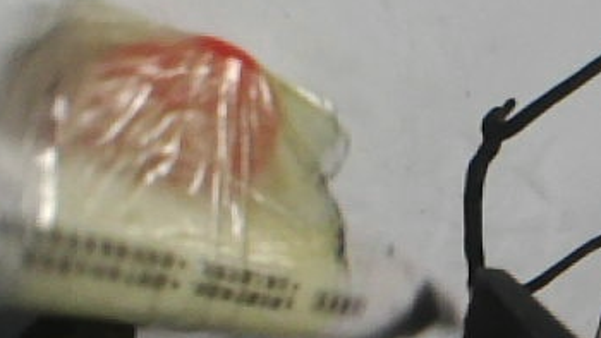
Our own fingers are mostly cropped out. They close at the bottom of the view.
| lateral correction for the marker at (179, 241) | left |
